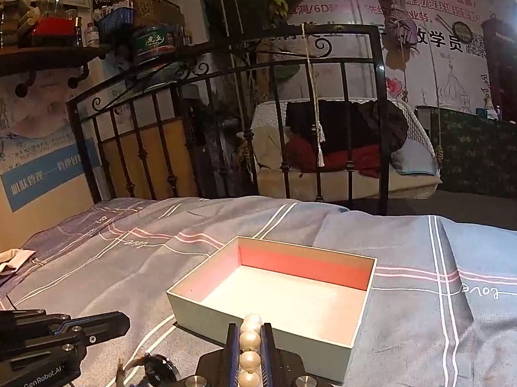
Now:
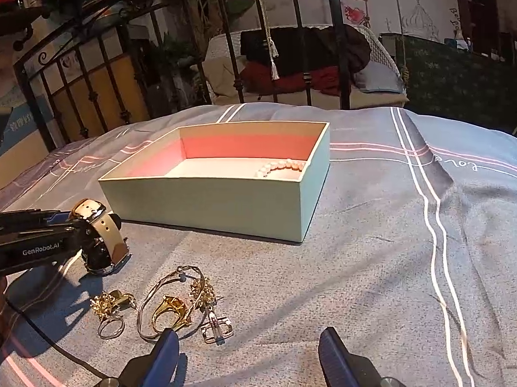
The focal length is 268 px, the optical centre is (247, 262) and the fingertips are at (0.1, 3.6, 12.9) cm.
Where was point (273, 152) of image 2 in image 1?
[323, 275]
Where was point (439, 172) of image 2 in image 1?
[463, 305]
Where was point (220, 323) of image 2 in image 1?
out of view
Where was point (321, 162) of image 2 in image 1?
[367, 305]
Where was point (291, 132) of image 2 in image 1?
[342, 263]
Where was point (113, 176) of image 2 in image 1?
[179, 293]
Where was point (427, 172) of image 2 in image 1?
[454, 304]
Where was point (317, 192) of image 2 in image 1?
[359, 330]
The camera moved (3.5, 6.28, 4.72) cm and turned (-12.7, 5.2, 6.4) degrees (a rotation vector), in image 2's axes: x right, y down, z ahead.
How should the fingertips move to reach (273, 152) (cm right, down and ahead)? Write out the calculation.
Same point in image 1: (323, 275)
Lens distortion: too large to triangulate
Depth by eye ~ 29.7 cm
Right of the camera ~ 3.1 cm
Down from the camera ~ -13.1 cm
Offset = (right, down, depth) - fingertips = (3.1, -13.1, 29.7) - (0.1, 3.6, 12.9) = (3.0, -16.7, 16.8) cm
Between the fingers? no
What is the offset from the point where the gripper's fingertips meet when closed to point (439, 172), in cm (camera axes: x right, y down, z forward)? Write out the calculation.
Same point in image 1: (463, 305)
Lens distortion: too large to triangulate
Depth by eye ~ 21.7 cm
Right of the camera ~ 20.3 cm
Down from the camera ~ -9.6 cm
Offset = (right, down, depth) - fingertips = (20.3, -9.6, 21.7) - (0.1, 3.6, 12.9) = (20.2, -13.2, 8.8) cm
Between the fingers? no
